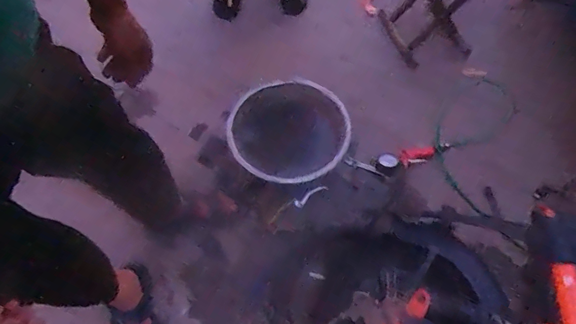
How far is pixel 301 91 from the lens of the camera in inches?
54.12

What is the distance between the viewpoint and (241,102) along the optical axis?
1.449 meters

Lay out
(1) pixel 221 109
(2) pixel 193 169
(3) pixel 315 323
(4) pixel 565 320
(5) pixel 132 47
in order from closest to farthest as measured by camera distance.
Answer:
(5) pixel 132 47, (4) pixel 565 320, (3) pixel 315 323, (2) pixel 193 169, (1) pixel 221 109

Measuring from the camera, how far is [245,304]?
1130 mm

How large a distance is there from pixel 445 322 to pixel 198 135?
36.01 inches

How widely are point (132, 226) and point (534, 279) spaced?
0.960m

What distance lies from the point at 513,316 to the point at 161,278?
873 mm

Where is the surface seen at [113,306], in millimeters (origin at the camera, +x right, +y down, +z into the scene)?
(-472, 390, 1098)

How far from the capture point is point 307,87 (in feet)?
4.497

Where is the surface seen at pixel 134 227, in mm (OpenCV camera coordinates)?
(-418, 179, 1104)

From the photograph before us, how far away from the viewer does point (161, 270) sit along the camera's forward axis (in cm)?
115.4

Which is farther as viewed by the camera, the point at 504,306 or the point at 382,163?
the point at 382,163

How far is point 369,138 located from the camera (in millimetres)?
1429

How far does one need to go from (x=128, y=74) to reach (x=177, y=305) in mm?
708

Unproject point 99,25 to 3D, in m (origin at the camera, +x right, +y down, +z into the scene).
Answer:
(-0.285, -0.207, 0.614)

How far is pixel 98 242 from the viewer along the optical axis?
3.458 feet

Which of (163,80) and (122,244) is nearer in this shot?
(122,244)

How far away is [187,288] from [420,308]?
2.127 feet

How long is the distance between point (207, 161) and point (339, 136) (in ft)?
1.435

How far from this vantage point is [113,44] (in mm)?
641

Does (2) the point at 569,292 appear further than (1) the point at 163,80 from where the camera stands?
No

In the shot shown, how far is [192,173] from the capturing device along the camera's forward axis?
1300mm

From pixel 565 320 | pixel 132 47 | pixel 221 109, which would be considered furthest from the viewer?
pixel 221 109
